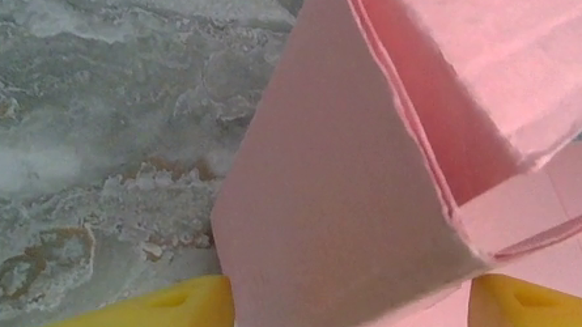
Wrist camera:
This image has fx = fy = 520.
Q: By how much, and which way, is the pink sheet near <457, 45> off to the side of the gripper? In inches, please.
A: From here, 0.6 inches right.
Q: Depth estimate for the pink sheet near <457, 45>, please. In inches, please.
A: Looks like 2.8 inches.
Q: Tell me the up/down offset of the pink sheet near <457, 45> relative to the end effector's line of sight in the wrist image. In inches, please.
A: You need 1.9 inches up.
